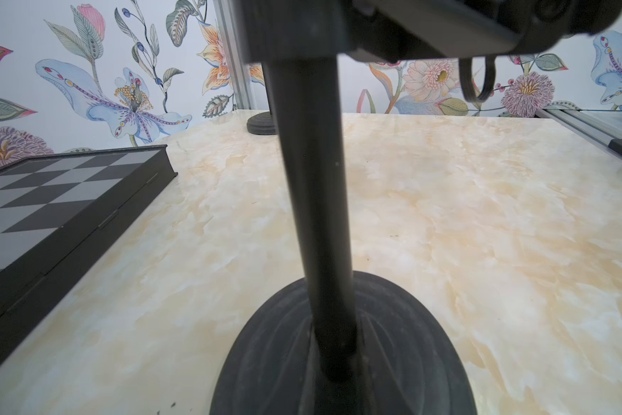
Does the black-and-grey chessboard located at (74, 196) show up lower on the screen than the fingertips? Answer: no
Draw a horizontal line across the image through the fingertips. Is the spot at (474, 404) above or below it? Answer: below
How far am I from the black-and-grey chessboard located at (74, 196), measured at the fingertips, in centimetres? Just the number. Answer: 25.0
